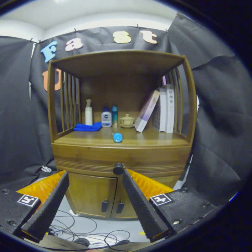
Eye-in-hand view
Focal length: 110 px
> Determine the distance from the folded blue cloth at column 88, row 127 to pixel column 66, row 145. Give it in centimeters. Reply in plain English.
As the crow flies, the folded blue cloth at column 88, row 127 to pixel column 66, row 145 is 22.0 centimeters.
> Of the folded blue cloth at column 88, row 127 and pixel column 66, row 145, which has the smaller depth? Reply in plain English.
Comparing the folded blue cloth at column 88, row 127 with pixel column 66, row 145, the nearer to the camera is pixel column 66, row 145.
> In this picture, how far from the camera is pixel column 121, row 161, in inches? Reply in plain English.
The distance from the camera to pixel column 121, row 161 is 15.0 inches.
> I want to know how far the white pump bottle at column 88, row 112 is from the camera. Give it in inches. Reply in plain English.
From where the picture was taken, the white pump bottle at column 88, row 112 is about 25.9 inches away.
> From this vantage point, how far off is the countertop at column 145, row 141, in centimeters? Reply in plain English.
The countertop at column 145, row 141 has a depth from the camera of 42.4 centimeters.
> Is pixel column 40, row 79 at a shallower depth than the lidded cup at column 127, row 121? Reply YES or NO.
NO
